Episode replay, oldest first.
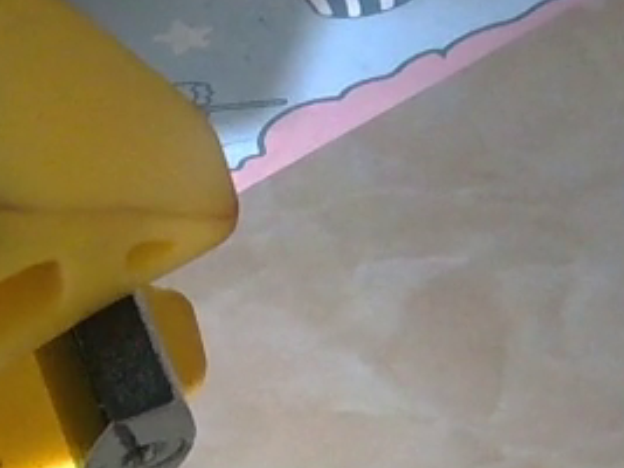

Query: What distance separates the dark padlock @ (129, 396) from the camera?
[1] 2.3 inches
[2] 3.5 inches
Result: 2
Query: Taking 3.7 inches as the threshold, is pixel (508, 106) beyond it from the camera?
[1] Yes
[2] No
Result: 1
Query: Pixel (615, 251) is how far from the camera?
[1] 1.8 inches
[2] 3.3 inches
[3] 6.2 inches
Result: 3
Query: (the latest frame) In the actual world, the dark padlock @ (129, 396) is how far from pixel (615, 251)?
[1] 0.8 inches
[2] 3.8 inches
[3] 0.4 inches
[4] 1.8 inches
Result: 2
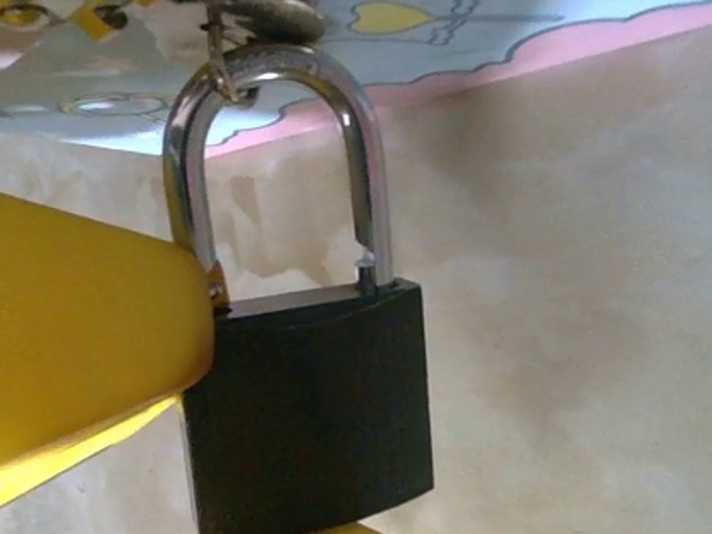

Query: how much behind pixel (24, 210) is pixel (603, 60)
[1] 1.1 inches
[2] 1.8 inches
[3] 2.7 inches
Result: 1
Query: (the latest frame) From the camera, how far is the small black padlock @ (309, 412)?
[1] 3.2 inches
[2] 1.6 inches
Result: 1
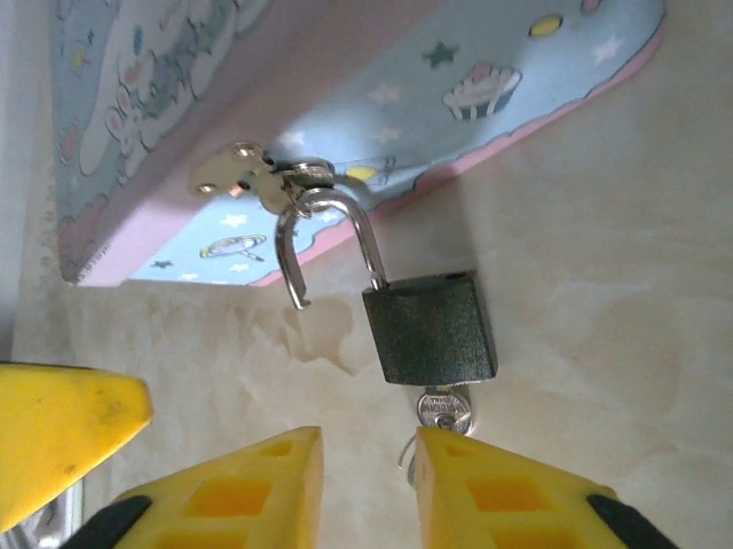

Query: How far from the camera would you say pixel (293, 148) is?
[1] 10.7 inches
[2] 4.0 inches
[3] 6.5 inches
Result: 2
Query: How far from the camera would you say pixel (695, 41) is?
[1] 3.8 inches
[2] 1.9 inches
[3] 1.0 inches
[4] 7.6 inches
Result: 1
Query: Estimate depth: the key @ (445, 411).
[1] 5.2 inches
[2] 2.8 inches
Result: 1
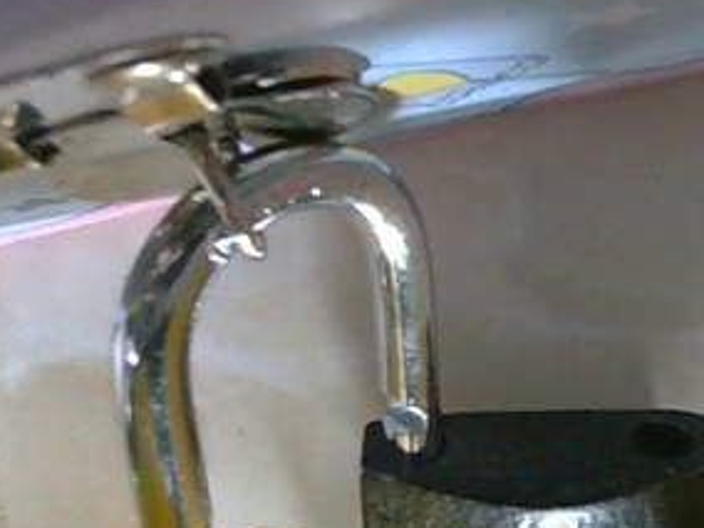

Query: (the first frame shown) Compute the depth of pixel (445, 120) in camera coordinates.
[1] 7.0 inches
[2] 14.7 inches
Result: 1
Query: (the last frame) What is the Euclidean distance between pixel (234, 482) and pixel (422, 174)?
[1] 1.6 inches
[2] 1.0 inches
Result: 1
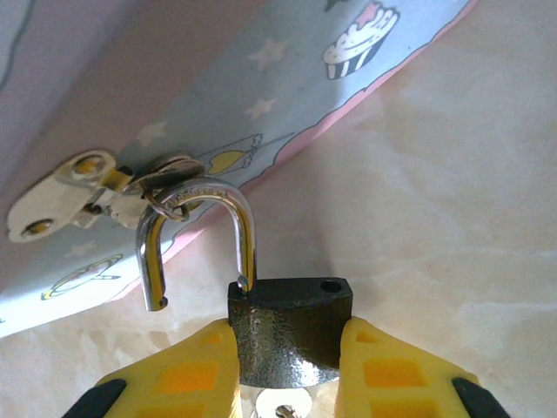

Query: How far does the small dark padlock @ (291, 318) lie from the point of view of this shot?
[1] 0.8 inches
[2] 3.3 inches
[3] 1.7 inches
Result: 2
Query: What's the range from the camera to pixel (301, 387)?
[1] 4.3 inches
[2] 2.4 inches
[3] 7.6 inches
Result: 2
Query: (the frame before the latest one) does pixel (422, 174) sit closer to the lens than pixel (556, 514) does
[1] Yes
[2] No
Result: 2
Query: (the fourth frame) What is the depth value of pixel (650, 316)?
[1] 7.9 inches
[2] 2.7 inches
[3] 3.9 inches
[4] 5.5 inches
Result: 3
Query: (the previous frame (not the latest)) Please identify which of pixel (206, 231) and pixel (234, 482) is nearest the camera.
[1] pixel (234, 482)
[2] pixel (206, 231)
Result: 2
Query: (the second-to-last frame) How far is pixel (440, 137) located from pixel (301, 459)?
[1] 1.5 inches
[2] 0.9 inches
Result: 1
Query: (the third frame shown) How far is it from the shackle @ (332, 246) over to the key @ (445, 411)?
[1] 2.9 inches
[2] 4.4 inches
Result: 1
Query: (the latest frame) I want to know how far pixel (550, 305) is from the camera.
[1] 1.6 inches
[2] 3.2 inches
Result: 2
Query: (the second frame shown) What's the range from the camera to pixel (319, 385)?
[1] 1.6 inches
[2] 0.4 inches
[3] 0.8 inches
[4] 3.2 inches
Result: 4
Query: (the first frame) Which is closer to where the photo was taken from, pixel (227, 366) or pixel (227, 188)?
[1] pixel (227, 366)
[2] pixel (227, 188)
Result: 2
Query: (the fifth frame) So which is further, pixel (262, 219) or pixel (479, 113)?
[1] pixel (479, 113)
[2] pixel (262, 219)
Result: 2
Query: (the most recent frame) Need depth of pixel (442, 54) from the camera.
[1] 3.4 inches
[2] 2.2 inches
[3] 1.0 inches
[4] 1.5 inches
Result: 1
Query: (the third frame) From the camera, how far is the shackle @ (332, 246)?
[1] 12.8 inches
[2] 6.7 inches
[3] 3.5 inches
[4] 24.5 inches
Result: 2
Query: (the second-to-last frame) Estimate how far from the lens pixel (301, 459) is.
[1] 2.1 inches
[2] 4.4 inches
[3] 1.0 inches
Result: 2
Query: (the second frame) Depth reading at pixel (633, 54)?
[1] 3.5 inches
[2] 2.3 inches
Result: 1
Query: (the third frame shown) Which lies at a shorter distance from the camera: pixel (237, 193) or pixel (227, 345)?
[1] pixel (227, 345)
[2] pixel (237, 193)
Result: 2
